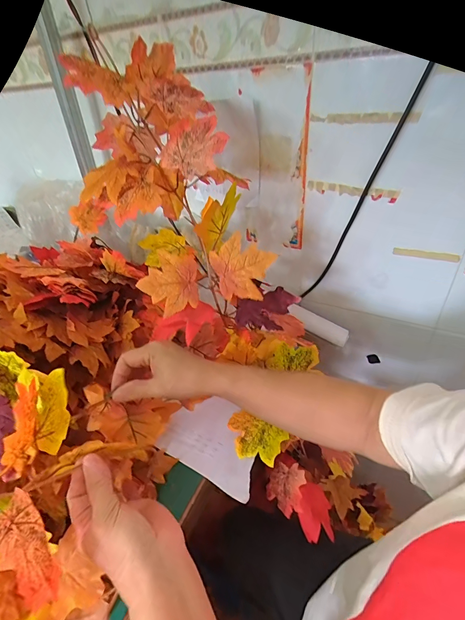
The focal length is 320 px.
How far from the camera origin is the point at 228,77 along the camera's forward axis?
1.675ft

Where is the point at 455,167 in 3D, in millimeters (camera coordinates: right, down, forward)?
(297, -189, 432)

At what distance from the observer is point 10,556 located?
8.38 inches

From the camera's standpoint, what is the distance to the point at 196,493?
425mm

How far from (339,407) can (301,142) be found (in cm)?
40.7

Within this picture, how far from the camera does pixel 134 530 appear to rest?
0.260 metres

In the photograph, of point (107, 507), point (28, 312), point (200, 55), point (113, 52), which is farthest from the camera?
point (113, 52)

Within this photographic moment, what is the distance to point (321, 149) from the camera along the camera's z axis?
1.912 feet

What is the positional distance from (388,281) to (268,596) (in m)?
0.571

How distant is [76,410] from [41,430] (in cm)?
19.0

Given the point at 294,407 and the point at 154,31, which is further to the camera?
the point at 154,31

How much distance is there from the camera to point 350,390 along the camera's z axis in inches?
14.81

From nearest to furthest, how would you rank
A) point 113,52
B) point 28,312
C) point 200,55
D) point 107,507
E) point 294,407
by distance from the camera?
point 107,507 < point 294,407 < point 28,312 < point 200,55 < point 113,52

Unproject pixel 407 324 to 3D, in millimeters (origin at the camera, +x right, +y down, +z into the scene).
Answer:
(326, 28, 604)

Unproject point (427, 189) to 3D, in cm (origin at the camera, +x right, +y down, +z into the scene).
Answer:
(28.7, -17.8, 47.6)

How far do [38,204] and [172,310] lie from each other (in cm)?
49.7

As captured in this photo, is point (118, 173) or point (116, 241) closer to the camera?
point (118, 173)

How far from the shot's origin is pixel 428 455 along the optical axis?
0.969 feet

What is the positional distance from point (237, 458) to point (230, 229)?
43.0 centimetres

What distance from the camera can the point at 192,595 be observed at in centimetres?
25.3

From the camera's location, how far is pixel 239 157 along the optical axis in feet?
1.889

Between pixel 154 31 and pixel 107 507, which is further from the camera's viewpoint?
pixel 154 31

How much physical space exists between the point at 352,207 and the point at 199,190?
0.300m
